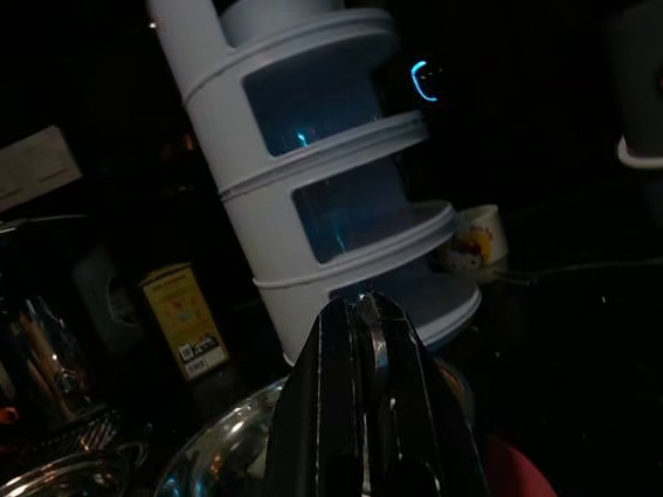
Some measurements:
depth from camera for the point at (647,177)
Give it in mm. The point at (647,177) sits about 535mm away.
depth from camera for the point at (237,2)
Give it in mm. The point at (237,2) sits about 449mm away.
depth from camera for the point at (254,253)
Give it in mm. The point at (254,253) sits about 483mm away.
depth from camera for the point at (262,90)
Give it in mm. The point at (262,90) sits about 448mm away.
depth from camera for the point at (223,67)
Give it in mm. The point at (223,67) sits about 420mm away.
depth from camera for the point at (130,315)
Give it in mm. The point at (130,315) sits about 558mm away.
